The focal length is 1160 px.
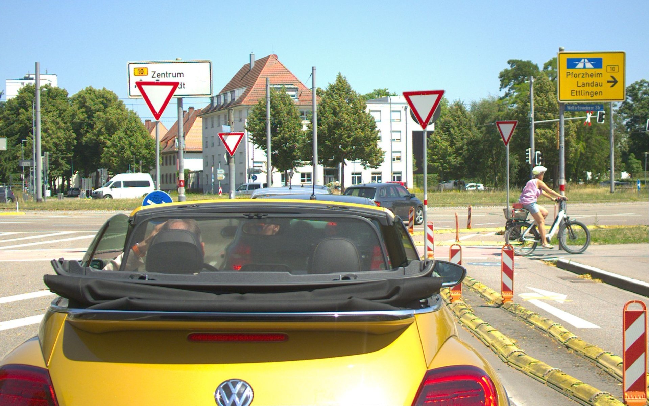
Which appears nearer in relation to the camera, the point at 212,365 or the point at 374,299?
the point at 212,365

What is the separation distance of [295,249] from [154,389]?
4.51 ft

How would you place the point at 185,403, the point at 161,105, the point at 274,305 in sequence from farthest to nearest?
the point at 161,105 → the point at 274,305 → the point at 185,403

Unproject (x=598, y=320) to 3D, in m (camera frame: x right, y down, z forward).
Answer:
(3.17, 1.39, 13.28)

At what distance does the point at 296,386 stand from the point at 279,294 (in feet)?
1.71

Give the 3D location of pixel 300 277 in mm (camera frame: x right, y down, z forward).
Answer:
(-89, 312, 4644)

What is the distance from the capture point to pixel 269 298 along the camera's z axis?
3819 millimetres

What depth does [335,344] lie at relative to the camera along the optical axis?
3.42 metres

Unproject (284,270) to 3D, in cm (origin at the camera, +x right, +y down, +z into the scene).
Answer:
(-15, 29, 465)

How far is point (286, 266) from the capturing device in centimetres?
464

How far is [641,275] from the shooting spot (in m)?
18.2

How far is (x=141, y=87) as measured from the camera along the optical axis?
2526 centimetres

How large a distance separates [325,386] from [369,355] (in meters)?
0.18

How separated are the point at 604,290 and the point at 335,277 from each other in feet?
43.0

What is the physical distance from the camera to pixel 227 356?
3534 millimetres

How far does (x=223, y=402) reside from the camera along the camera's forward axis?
335cm

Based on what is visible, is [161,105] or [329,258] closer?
[329,258]

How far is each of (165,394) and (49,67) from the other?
2743 inches

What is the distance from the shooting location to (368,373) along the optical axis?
3.48 metres

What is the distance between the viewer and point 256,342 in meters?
3.33

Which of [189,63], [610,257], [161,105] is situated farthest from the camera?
[189,63]

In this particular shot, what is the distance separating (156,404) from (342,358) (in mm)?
570

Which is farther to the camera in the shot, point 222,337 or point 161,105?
point 161,105
